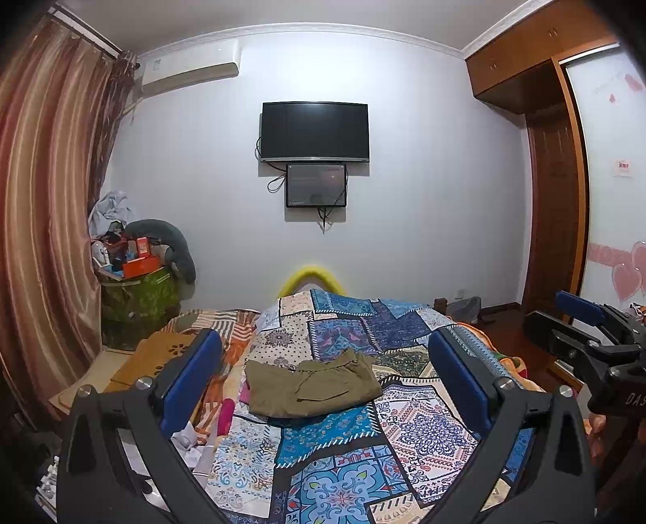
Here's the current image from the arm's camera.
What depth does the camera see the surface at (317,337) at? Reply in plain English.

Looks like 0.81 metres.

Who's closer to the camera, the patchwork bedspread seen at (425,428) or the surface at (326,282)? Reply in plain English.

The patchwork bedspread seen at (425,428) is closer to the camera.

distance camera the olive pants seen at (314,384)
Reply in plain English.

Looks like 0.53 metres.

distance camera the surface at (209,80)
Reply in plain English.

Its depth is about 1.34 metres.

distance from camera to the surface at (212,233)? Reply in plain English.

Its depth is about 1.58 metres.

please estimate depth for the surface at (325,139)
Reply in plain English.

The depth is 1.46 metres.

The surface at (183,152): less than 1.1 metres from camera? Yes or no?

no

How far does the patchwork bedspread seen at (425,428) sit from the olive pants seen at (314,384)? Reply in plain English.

My estimate is 0.27 metres.

